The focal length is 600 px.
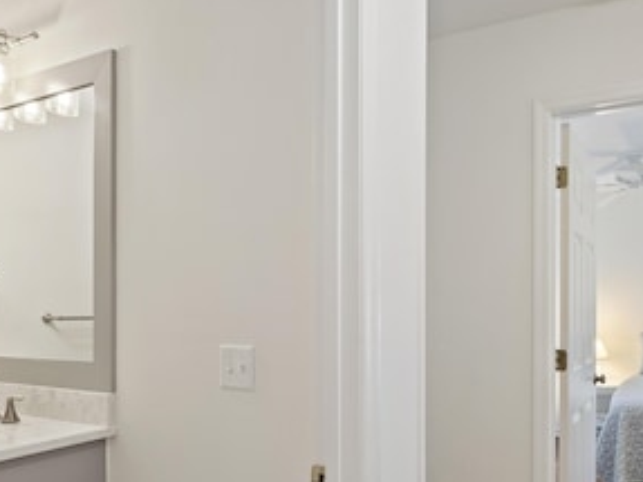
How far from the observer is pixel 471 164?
7.95ft

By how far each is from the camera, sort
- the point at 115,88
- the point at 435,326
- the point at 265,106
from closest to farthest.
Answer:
the point at 265,106 → the point at 115,88 → the point at 435,326

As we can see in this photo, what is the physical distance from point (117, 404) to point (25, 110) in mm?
1069

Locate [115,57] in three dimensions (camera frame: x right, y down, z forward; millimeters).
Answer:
(-613, -544, 2042)

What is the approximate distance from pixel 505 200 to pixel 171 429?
1468mm

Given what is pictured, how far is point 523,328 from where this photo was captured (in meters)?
2.20

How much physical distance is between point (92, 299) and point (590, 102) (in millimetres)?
1846

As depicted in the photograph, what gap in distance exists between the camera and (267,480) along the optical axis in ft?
4.95

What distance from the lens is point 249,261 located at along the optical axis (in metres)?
1.62

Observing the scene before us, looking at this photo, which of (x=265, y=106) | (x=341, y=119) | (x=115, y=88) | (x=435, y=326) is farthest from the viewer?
(x=435, y=326)

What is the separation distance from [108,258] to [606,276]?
5.19m

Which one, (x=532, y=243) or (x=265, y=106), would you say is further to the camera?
(x=532, y=243)

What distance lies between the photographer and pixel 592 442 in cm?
266

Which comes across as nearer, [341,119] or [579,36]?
[341,119]

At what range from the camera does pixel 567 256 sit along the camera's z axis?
2300 millimetres

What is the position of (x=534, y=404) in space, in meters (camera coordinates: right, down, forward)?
(0.81, 0.62, 2.12)

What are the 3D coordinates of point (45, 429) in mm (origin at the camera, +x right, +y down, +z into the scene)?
(-825, 585, 1880)

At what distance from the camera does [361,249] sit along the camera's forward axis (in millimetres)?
1241

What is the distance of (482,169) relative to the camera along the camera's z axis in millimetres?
2392

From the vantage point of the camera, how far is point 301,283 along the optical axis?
4.96 ft

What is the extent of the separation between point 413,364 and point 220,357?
1.82 ft

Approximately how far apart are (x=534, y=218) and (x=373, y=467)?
1.37 metres

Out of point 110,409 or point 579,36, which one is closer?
point 110,409
